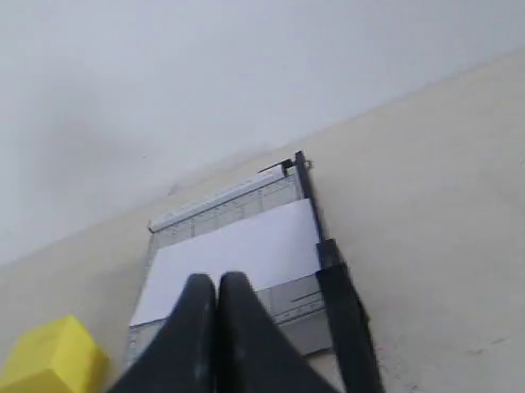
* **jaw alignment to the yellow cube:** left: 129 mm / down: 227 mm
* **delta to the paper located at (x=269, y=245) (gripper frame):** right: 48 mm / down: 149 mm / forward: 303 mm
